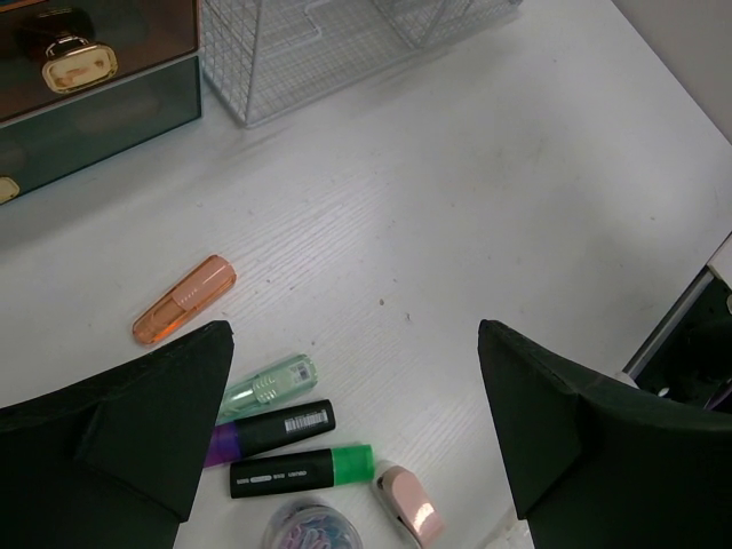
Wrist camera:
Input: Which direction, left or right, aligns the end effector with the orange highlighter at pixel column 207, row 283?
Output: Going by the photo, left.
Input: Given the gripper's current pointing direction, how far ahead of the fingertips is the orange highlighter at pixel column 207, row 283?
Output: It's 13.2 centimeters.
